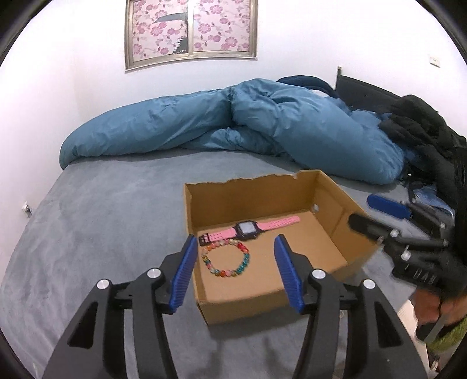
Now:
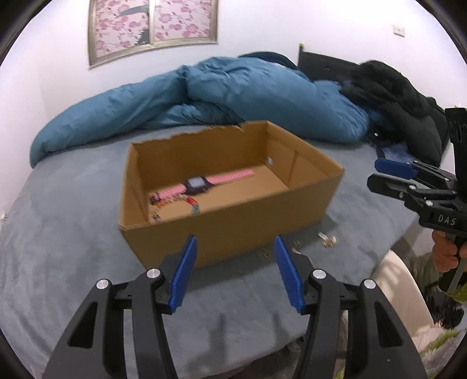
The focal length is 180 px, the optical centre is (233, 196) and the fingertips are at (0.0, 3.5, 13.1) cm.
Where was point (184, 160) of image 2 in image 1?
[237, 204]
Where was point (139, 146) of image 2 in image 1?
[192, 187]
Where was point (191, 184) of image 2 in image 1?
[242, 229]
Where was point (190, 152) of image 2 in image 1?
[244, 197]
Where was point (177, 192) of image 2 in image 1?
[228, 236]
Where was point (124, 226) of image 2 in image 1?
[199, 300]
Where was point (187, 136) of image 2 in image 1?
[242, 181]
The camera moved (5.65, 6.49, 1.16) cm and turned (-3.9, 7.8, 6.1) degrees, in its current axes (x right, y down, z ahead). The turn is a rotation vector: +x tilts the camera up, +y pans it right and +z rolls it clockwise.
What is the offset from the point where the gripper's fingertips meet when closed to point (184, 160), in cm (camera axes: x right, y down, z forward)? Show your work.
In image 1: (237, 204)
Lens distortion: small
With the camera's turn undone = (237, 204) rotated by (3.9, -7.8, -6.1) degrees = (213, 193)
Disparity in y = 193 - 160 = 33 px
Pixels from centre = 193 - 196 = -3 px
Depth = (focal length · move down - pixels from centre · move ahead) / disparity = (180 · 6.49 - (-3) · 1.16) / 33 = (1168.2 - (-3.48)) / 33 = 1171.68 / 33 = 35.5 cm
Right of the camera ≈ -10.0 cm
Down from the camera ≈ -7.4 cm
From the fingertips = (right, down, depth) - fingertips = (-10.0, -7.4, 35.5) - (0.0, 3.5, 13.1) = (-10.0, -10.9, 22.4) cm
If I closed now, would that point be between the fingertips? no
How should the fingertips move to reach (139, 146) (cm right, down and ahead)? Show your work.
In image 1: (192, 187)
Lens distortion: too large to triangulate
Estimated depth ≈ 28.8 cm
Right of the camera ≈ -17.3 cm
Down from the camera ≈ -9.3 cm
From the fingertips = (right, down, depth) - fingertips = (-17.3, -9.3, 28.8) - (0.0, 3.5, 13.1) = (-17.3, -12.8, 15.7) cm
If I closed now, would that point be between the fingertips? no
